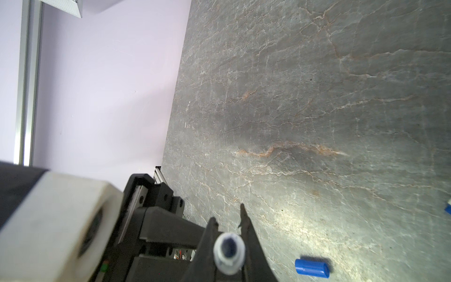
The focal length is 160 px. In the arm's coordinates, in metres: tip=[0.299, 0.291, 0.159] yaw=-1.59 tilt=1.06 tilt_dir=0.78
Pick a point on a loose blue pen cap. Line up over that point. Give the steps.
Loose blue pen cap: pixel (312, 267)
Going straight down, the gripper lands at: (325, 197)
Error right in the picture ≈ -0.017 m
Error up in the picture ≈ -0.070 m
Picture right, in the arm's axes = (cos(yaw), sin(yaw)) = (cos(-1.59), sin(-1.59)) = (-0.019, -1.000)
Picture up, in the arm's axes = (-sin(yaw), cos(yaw)) = (1.000, -0.019)
Move = error right × picture right + error up × picture up = -0.017 × (-0.019, -1.000) + (-0.070) × (1.000, -0.019) = (-0.070, 0.018) m
Target = tip + move = (0.299, 0.291) + (-0.070, 0.018) = (0.229, 0.309) m
Distance to move = √((-0.070)² + 0.018²) = 0.072 m
Already lined up (within 0.02 m)? 0.072 ≥ 0.02, so no
